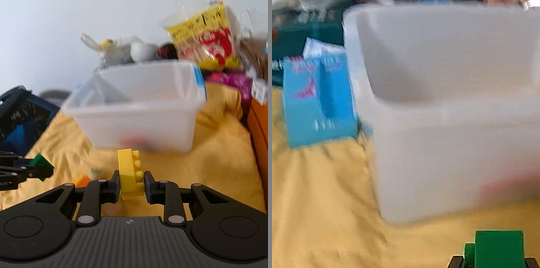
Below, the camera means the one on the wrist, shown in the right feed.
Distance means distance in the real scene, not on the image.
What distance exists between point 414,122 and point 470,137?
2.06 inches

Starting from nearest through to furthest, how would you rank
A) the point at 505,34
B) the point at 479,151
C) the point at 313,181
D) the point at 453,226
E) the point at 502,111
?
the point at 502,111 < the point at 479,151 < the point at 453,226 < the point at 313,181 < the point at 505,34

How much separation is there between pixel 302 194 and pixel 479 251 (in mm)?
243

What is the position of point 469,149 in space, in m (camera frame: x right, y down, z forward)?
(0.046, 0.011, 0.264)

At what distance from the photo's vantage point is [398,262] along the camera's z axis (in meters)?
0.280

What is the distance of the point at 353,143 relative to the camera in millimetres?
398

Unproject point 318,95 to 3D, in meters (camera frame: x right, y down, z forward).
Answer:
(-0.092, -0.041, 0.374)

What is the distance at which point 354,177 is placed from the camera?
0.354 meters

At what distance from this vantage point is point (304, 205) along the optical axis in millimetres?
325

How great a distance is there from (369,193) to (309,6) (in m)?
0.347

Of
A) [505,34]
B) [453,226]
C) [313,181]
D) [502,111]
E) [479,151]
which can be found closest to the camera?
[502,111]

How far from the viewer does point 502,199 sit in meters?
0.326

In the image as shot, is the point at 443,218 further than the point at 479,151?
Yes

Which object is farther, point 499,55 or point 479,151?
point 499,55

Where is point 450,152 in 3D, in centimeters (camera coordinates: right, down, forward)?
(3.2, 1.3, 26.3)

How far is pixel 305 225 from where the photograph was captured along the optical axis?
305 millimetres

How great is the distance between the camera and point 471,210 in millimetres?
325

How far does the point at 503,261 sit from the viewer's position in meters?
0.125

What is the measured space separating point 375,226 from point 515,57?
9.96 inches

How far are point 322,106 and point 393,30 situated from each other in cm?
10.7

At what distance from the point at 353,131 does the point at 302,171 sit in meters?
0.072

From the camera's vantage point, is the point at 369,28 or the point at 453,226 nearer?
the point at 453,226

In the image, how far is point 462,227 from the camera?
1.021 ft
